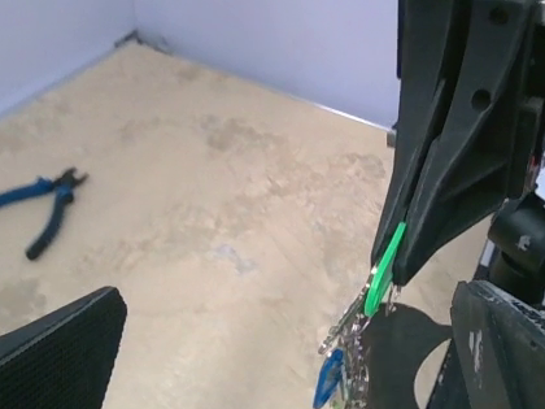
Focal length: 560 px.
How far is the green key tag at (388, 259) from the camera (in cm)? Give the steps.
True size ≈ 4.0 cm
Edge pixels: (369, 315), (402, 222)
Size in the image = √((402 - 369)² + (315 - 222)²) = 99 px
Distance from the camera = focal length × true size / size in the image = 560 × 4.0 / 99 = 22.6 cm
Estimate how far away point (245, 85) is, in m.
0.95
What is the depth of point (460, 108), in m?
0.23
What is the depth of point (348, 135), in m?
0.88
